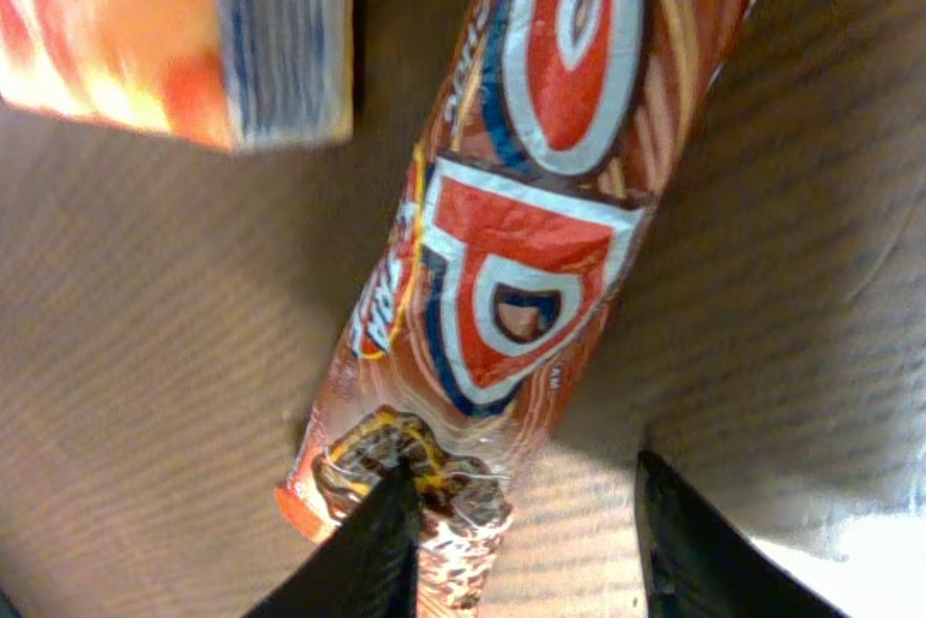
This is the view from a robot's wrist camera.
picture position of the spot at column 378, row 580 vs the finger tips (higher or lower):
lower
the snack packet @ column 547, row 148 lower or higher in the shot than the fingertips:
higher
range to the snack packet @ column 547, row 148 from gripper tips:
6 cm
